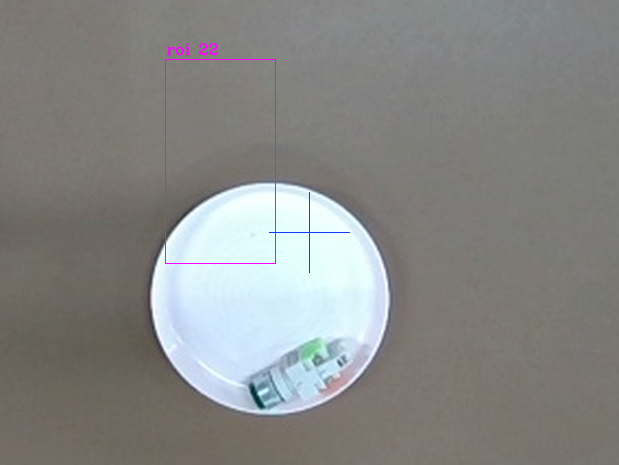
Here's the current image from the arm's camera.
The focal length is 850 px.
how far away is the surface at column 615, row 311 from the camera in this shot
68.7 cm
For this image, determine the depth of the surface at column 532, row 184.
66.6 cm
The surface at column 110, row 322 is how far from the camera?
67.3 cm
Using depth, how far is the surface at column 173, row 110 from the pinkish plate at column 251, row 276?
14.3 cm
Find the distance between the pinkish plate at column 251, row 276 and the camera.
66.5 cm
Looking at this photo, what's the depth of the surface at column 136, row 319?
67.3 cm
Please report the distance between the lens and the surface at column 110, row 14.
62.9 cm
